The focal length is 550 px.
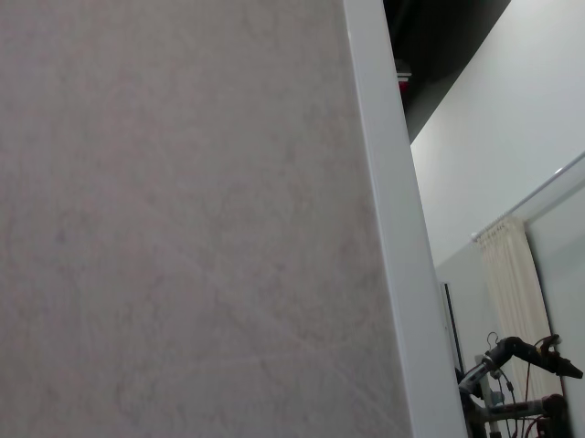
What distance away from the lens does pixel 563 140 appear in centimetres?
306.0

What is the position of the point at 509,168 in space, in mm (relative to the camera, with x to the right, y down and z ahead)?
(1323, -326, 3497)

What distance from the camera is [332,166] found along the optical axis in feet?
2.31

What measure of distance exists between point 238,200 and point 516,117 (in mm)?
3218

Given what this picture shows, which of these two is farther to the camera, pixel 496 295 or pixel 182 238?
pixel 496 295

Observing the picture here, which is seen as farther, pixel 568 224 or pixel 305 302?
pixel 568 224

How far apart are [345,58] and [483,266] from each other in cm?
315.4

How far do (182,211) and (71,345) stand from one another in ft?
0.61

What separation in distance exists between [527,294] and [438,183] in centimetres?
131.7

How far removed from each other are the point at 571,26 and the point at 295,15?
2.87 m

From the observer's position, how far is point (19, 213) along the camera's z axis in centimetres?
62.9

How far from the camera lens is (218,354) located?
605mm

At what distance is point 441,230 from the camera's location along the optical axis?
422.4 cm

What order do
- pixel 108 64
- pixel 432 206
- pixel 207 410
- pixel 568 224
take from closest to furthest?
1. pixel 207 410
2. pixel 108 64
3. pixel 568 224
4. pixel 432 206

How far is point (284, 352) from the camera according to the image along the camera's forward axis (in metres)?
0.62

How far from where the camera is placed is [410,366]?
62.6 cm

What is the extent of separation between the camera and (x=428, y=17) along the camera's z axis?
4.44 meters

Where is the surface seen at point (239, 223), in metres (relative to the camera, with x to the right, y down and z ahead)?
(-0.071, 0.003, 0.659)

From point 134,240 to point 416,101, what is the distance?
4.54 meters

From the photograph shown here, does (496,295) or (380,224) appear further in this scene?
(496,295)

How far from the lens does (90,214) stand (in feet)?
2.10

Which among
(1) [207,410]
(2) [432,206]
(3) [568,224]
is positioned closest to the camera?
(1) [207,410]

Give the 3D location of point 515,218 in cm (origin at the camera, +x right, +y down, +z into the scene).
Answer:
(133.8, -1.1, 344.8)
